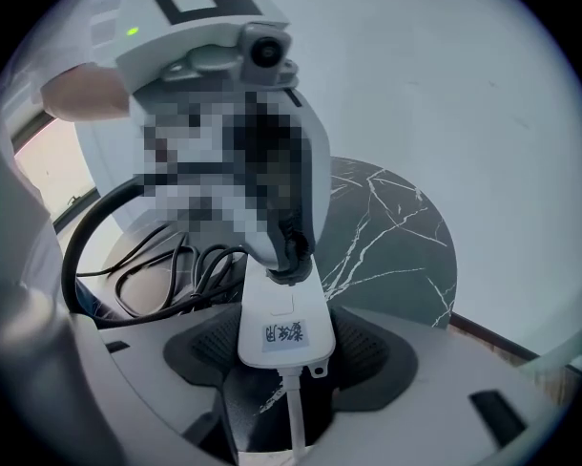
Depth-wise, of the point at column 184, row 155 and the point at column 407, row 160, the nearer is the point at column 184, row 155.
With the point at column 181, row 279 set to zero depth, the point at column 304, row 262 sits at -1.8in.
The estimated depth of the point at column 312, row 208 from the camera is 3.9in.
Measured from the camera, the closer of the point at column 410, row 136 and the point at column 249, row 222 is the point at column 249, row 222.
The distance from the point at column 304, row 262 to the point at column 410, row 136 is 22.0in.
